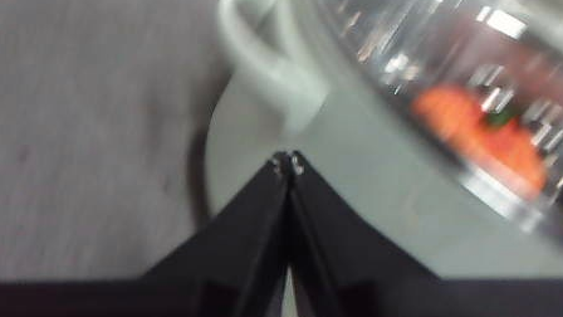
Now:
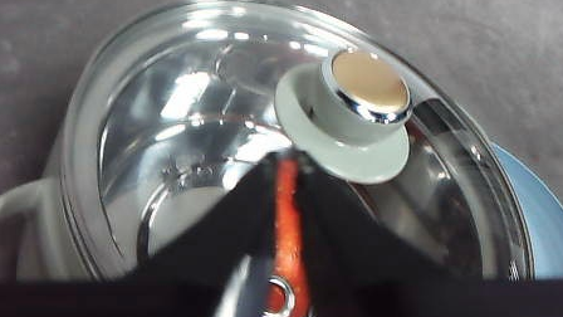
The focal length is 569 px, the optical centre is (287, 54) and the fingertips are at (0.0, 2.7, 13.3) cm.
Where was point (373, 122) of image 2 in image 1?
out of view
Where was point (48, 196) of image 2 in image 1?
[284, 2]
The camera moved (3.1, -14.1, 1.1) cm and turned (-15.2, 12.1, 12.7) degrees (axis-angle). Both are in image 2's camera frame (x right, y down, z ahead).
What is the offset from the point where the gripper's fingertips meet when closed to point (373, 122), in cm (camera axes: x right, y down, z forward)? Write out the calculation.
Match in image 1: out of view, so can't triangulate
Estimated depth ≈ 24.1 cm
Right of the camera = (x − centre x) × depth / focal length = (373 − 287) × 24.1 / 569 = 3.6 cm
Down from the camera = (y − centre y) × depth / focal length = (122 − 54) × 24.1 / 569 = 2.9 cm
Offset = (right, down, depth) − fingertips = (3.6, 2.9, 24.1) − (0.0, 2.7, 13.3) = (3.6, 0.2, 10.8) cm
Between the fingers? no
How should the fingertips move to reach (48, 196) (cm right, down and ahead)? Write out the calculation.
Match in image 1: (284, 2)
Lens distortion: small
With the camera's turn undone = (284, 2) rotated by (15.2, -12.1, -12.7) degrees = (128, -144)
Parallax in y = -144 − 196 = -340 px
Pixels from centre = -144 − 54 = -198 px
Depth = (focal length × move down − pixels from centre × move ahead) / parallax = (569 × (-14.1) − (-198) × 1.1) / (-340) = (-8022.9 − (-217.8)) / (-340) = -7805.1 / (-340) = 23.0 cm
Right of the camera = (x − centre x) × depth / focal length = (48 − 287) × 23.0 / 569 = -9.7 cm
Down from the camera = (y − centre y) × depth / focal length = (196 − 54) × 23.0 / 569 = 5.7 cm
Offset = (right, down, depth) − fingertips = (-9.7, 5.7, 23.0) − (0.0, 2.7, 13.3) = (-9.7, 3.0, 9.7) cm
Between the fingers? no
